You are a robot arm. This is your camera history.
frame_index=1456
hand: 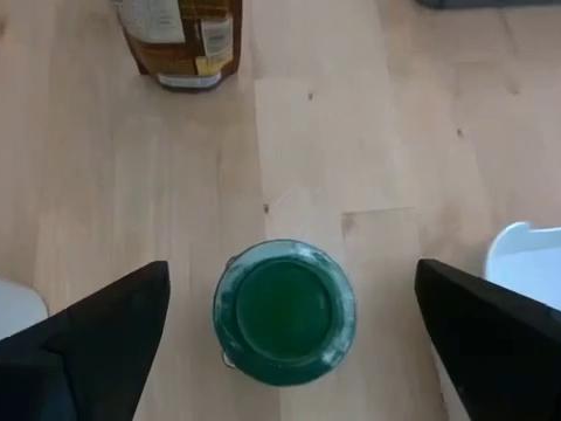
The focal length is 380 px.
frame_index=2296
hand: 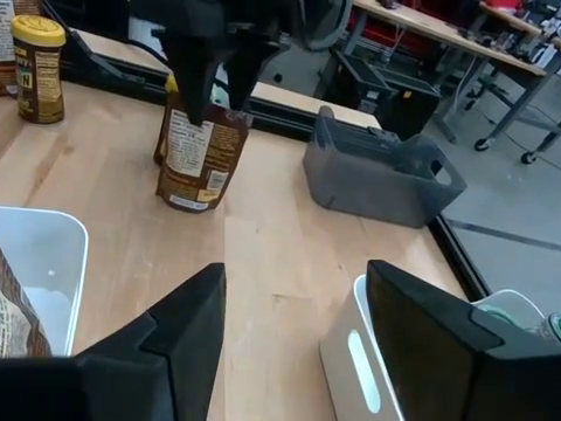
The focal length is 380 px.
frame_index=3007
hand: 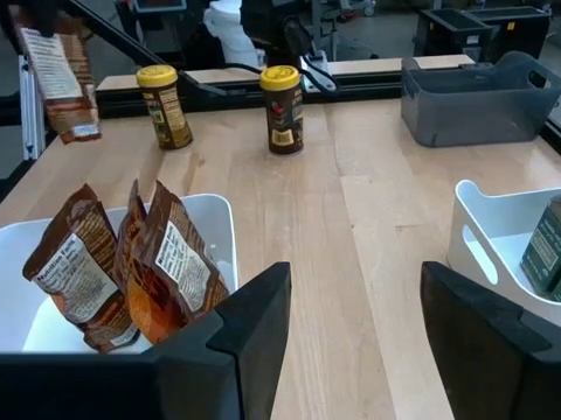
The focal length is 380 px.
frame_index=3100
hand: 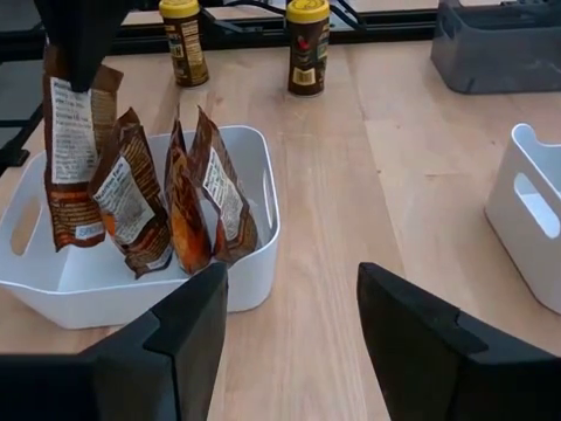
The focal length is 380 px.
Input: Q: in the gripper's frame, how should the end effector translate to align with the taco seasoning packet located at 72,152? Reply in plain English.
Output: Aligning the claw with the taco seasoning packet located at 72,152 in the gripper frame takes 12.7 cm left and 0.8 cm up.
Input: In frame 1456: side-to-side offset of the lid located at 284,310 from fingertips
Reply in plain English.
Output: Compared with the fingertips, the lid located at 284,310 sits off to the side by 0.2 cm left.
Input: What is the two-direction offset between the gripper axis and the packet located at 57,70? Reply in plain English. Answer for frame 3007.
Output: The planar move that aligns the end effector with the packet located at 57,70 is 26.3 cm left and 5.6 cm up.
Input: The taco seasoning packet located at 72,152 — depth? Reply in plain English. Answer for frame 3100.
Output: The taco seasoning packet located at 72,152 lies at roughly 23.5 cm from the camera.
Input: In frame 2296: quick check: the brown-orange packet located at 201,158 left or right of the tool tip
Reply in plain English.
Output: In the photo, the brown-orange packet located at 201,158 is found to the left of the gripper.
